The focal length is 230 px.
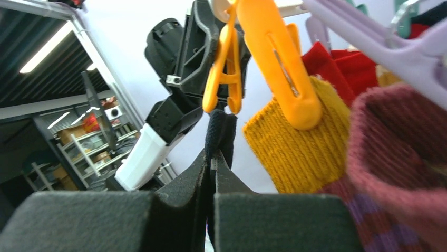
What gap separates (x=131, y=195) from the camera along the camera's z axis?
0.111 feet

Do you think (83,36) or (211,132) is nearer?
(211,132)

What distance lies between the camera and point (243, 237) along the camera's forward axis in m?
0.030

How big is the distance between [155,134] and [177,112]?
0.068m

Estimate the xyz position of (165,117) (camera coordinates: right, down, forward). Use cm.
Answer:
(-8.3, -1.0, 33.7)

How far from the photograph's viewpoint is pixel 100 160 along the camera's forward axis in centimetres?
404.8

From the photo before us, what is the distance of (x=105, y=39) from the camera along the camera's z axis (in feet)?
2.421

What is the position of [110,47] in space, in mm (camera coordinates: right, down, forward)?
(-365, -255, 740)

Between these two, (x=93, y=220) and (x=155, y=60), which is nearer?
(x=93, y=220)

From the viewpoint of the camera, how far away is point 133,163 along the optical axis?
1.398 ft

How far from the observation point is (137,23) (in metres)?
0.690

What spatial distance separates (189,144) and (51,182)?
13.618ft

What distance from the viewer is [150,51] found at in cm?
31.7

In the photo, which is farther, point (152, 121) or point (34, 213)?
point (152, 121)

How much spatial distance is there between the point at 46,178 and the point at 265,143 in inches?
186.10

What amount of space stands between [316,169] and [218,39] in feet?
0.343

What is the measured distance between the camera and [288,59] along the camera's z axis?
0.351 feet

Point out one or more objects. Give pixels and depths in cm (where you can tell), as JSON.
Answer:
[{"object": "dark sock", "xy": [221, 132], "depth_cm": 13.2}, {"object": "yellow sock", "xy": [288, 147], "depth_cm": 11.4}, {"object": "maroon sock", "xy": [401, 151]}]
